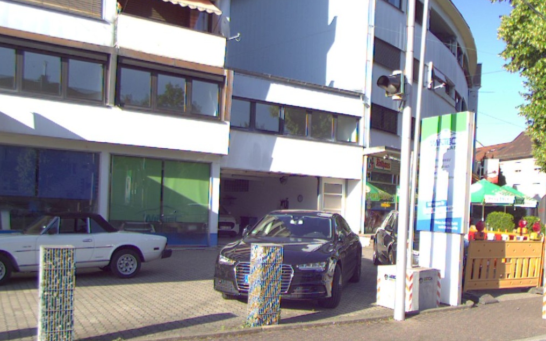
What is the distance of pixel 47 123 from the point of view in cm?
1540

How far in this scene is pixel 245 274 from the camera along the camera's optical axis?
7331 mm

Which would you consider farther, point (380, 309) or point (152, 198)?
point (152, 198)

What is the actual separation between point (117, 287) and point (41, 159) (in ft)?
27.4

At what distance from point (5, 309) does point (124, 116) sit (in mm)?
9729

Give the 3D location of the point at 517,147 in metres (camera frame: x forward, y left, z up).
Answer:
(74.20, -34.97, 3.19)

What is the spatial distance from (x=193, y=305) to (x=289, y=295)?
140cm

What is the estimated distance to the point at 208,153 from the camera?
18387 millimetres

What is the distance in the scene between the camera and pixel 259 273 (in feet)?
20.8

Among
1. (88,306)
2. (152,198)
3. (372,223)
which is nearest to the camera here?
(88,306)

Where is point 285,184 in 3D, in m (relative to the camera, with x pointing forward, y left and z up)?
(24.49, -0.59, -0.62)

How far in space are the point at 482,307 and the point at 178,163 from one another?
12110 mm

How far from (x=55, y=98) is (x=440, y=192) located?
450 inches

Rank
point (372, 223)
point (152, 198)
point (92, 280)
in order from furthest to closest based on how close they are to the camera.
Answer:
point (372, 223) > point (152, 198) > point (92, 280)

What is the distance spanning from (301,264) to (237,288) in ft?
3.17

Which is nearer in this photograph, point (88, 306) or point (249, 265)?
point (249, 265)

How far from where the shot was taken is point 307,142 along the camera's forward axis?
2033 cm

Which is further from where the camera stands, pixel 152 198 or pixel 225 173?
pixel 225 173

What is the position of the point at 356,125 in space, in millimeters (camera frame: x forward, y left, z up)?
(21505, -3405, 1736)

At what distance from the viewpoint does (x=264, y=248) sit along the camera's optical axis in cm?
638

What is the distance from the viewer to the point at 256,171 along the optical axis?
2319cm

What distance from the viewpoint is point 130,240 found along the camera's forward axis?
35.1 feet

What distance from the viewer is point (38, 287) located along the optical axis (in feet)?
17.2
